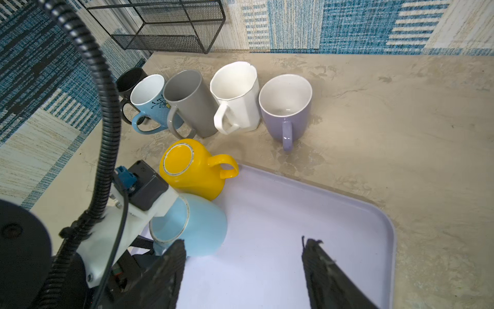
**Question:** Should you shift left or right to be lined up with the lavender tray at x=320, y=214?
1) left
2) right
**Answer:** 2)

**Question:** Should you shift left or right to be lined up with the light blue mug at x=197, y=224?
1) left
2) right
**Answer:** 1)

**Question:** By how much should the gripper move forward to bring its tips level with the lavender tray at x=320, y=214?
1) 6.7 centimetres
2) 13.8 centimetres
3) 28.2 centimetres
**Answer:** 2)

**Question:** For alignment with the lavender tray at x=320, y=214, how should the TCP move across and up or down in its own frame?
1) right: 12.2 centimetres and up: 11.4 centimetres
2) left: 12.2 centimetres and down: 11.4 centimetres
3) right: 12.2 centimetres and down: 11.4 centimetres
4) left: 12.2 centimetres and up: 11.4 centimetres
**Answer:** 3)

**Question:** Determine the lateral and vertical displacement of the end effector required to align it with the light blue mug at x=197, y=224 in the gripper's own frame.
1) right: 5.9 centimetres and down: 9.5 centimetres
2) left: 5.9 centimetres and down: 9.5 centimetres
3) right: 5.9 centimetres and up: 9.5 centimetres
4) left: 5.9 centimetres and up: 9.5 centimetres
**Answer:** 2)

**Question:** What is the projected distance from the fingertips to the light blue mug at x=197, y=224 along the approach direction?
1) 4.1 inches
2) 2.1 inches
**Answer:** 1)

